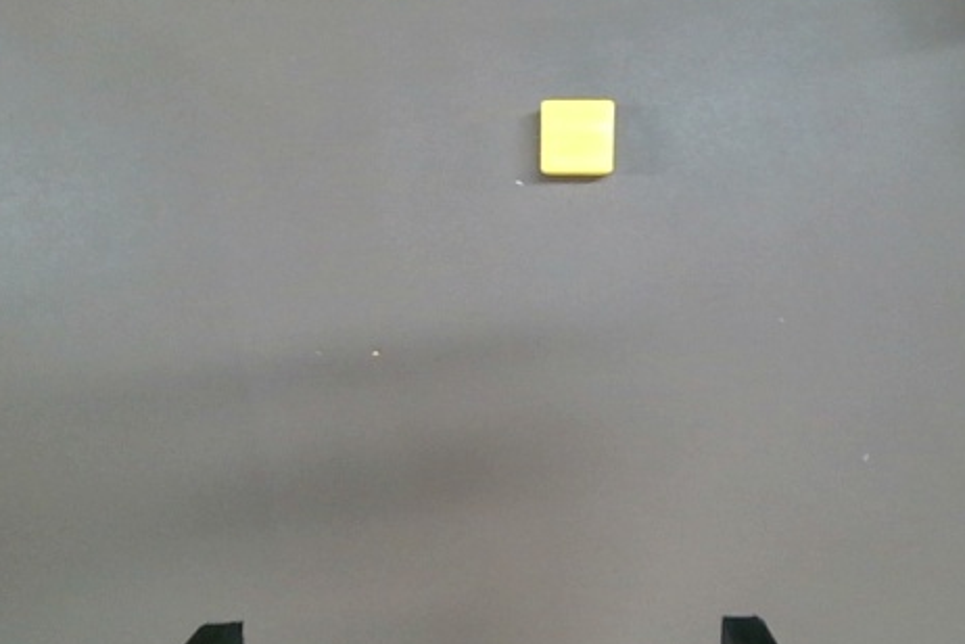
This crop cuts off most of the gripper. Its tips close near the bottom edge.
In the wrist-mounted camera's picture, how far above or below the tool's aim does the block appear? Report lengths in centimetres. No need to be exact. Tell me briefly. Estimate: 16 centimetres up.
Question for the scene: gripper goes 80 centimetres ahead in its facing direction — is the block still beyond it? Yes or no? No.
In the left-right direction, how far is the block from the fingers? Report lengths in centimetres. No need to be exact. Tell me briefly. Something like 4 centimetres right.
